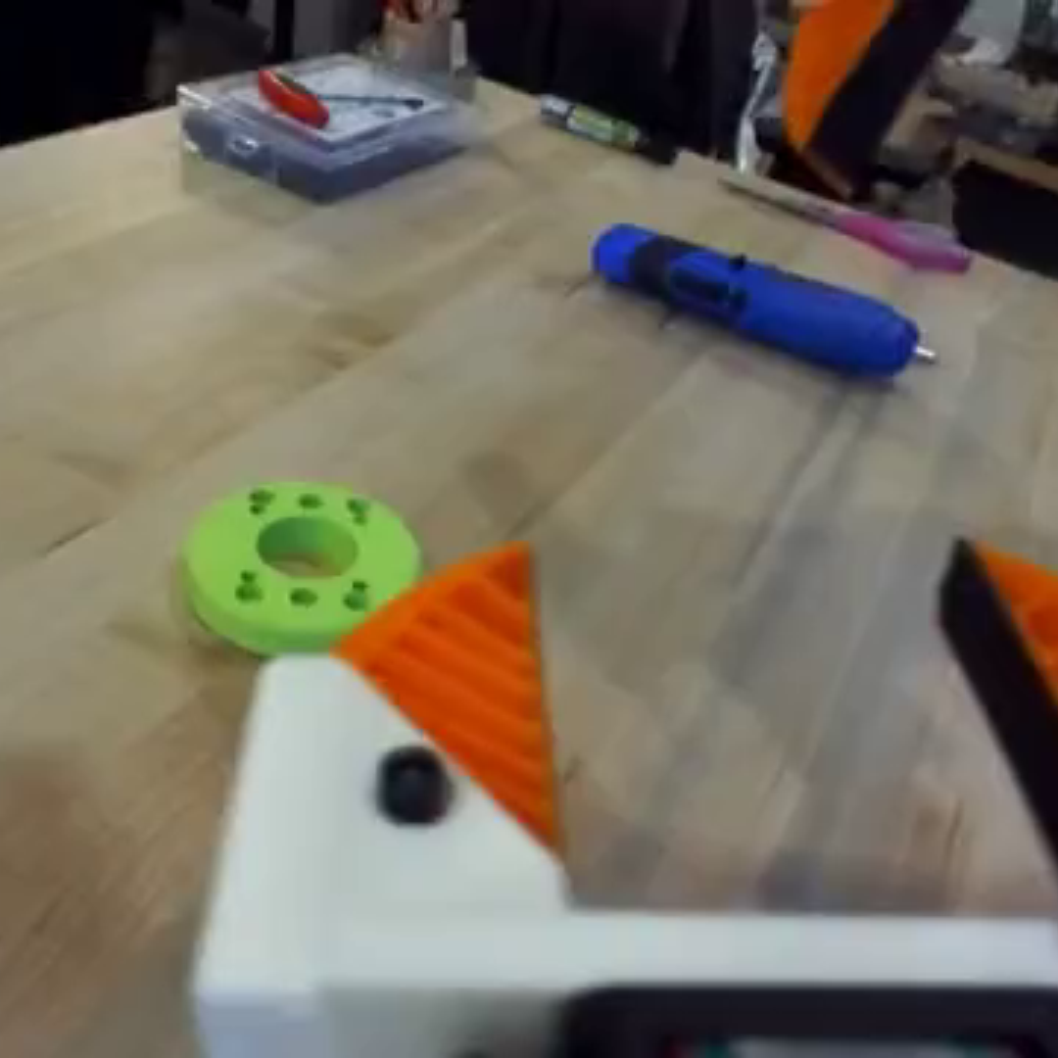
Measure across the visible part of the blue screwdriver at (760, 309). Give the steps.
Real span ≈ 4.7 cm
Endpoints: (750, 341), (774, 265)
Span in pixels = sqrt((774 - 750)^2 + (341 - 265)^2) = 80 px
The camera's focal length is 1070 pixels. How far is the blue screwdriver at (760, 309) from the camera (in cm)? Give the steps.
Depth = focal length * real span / span in pixels = 1070 * 4.7 / 80 = 62.9 cm
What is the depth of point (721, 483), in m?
0.532
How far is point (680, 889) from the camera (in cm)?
33.7
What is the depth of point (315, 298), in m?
0.609
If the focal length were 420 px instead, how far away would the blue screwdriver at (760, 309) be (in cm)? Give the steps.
Depth = focal length * real span / span in pixels = 420 * 4.7 / 80 = 24.7 cm
